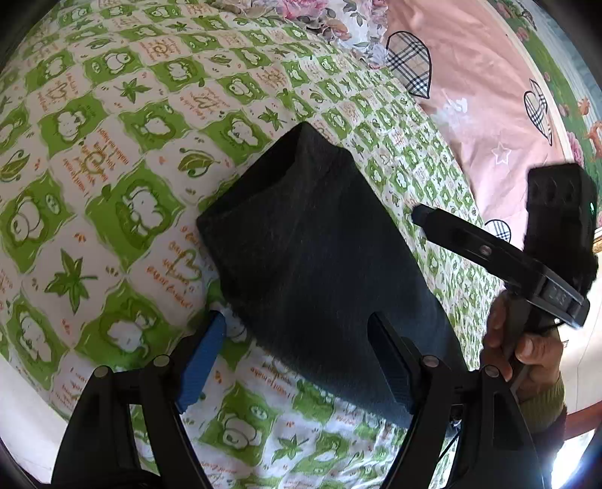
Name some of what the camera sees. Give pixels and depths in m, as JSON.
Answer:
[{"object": "green-and-white patterned bedspread", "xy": [124, 211], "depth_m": 0.092}]

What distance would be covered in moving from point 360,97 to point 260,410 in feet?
1.296

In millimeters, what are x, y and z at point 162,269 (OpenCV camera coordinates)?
(-65, 8, 99)

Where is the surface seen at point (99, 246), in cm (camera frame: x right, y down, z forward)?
(-9.3, -0.3, 8.1)

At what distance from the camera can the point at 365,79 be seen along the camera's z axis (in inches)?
12.79

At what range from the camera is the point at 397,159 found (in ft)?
1.039

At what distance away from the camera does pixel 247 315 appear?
110 millimetres

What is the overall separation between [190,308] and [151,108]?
0.130m

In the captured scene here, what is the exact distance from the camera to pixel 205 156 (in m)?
0.129

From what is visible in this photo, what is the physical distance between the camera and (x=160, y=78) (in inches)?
4.49

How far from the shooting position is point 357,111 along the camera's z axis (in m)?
0.276

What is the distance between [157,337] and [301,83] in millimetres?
279

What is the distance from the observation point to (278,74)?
0.198 m

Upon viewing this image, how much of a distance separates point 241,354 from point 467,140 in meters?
0.628

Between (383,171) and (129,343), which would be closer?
(129,343)

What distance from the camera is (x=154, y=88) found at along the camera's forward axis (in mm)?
111

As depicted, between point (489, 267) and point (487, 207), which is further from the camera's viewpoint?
point (487, 207)

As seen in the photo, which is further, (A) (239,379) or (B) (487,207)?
(B) (487,207)
